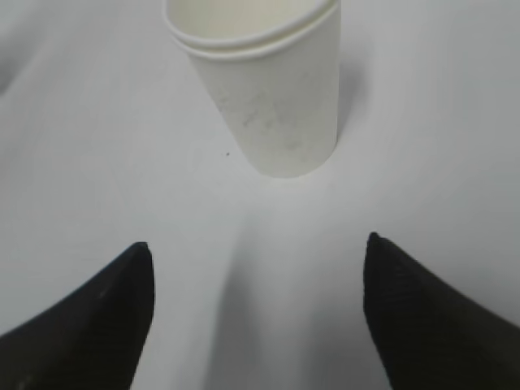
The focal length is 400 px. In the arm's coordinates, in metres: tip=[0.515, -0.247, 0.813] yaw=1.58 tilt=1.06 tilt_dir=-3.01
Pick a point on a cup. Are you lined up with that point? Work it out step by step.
Cup: pixel (280, 106)
Going straight down, the gripper lands at: (284, 316)
Error right in the picture ≈ 0.011 m
Error up in the picture ≈ 0.067 m
Picture right, in the arm's axes = (cos(yaw), sin(yaw)) = (cos(1.58), sin(1.58)) = (-0.009, 1.000)
Picture up, in the arm's axes = (-sin(yaw), cos(yaw)) = (-1.000, -0.009)
Move = error right * picture right + error up * picture up = 0.011 * (-0.009, 1.000) + 0.067 * (-1.000, -0.009) = (-0.067, 0.010) m
Target = tip + move = (0.515, -0.247) + (-0.067, 0.010) = (0.448, -0.237) m
Length of the move = sqrt((-0.067)^2 + 0.010^2) = 0.068 m
Lined up (within 0.02 m)? 0.068 >= 0.02, so no
